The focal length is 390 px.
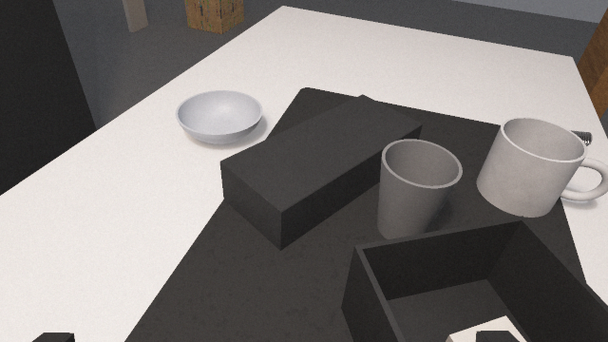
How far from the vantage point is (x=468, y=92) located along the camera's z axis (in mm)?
643

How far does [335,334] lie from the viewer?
30.4 cm

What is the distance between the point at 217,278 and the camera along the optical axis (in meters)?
0.34

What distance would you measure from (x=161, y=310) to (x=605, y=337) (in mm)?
314

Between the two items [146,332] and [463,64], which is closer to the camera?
[146,332]

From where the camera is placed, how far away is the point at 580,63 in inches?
86.50

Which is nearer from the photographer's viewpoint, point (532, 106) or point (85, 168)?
point (85, 168)

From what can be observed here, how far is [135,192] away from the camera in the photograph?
16.39 inches

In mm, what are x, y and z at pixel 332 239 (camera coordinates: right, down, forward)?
(28, 68, 379)

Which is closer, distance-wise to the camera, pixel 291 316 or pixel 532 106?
pixel 291 316

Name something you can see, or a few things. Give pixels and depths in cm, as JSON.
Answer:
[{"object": "cup", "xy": [409, 199], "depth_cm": 33.1}, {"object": "mug", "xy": [532, 175], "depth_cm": 38.7}, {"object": "bowl", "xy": [219, 116], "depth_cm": 53.3}, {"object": "box", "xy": [313, 167], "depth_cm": 37.9}]

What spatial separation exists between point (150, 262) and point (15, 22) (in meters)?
1.46

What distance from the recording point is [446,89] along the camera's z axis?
0.65 metres

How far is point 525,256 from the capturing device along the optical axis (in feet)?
0.99

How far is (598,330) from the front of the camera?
0.25 metres

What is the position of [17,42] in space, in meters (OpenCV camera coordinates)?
(-1.019, -0.458, 1.372)

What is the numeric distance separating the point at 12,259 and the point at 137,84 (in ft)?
7.55

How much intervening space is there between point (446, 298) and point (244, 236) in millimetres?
191
